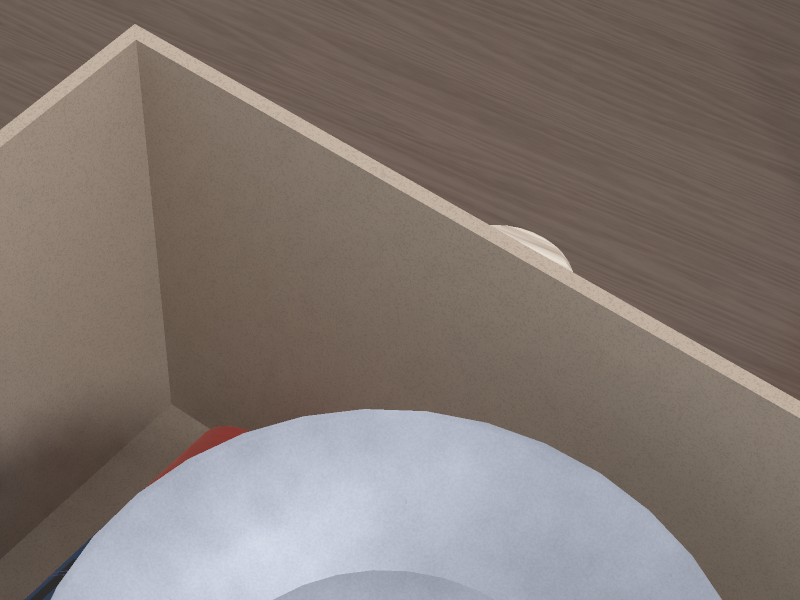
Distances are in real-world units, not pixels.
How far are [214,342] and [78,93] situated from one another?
0.515ft

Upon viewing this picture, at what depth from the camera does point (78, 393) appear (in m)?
1.107

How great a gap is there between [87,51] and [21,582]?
162.4 centimetres

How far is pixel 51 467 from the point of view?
1.118 meters

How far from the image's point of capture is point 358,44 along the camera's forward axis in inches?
106.07

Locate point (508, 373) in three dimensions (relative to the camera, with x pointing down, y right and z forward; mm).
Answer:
(27, 40, 989)

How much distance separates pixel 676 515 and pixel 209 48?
5.814ft

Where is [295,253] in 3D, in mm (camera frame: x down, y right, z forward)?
(-18, -40, 1034)

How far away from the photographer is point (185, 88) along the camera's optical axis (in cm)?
101.3

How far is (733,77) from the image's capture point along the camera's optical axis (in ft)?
8.738

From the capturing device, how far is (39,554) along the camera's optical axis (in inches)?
44.16

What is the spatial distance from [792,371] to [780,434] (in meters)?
1.520

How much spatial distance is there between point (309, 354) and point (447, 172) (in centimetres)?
151.0

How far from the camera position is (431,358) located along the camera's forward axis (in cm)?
101.6

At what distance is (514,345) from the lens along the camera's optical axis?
975 millimetres

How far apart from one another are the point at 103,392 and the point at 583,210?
1.454 m

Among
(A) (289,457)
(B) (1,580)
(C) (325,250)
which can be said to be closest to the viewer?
(A) (289,457)

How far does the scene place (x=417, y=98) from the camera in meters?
2.642

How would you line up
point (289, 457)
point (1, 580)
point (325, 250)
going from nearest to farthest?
point (289, 457) → point (325, 250) → point (1, 580)

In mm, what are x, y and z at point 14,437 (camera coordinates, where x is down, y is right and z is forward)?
(56, -156, 1082)

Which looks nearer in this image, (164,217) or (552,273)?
(552,273)

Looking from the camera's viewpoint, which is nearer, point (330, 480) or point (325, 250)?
point (330, 480)
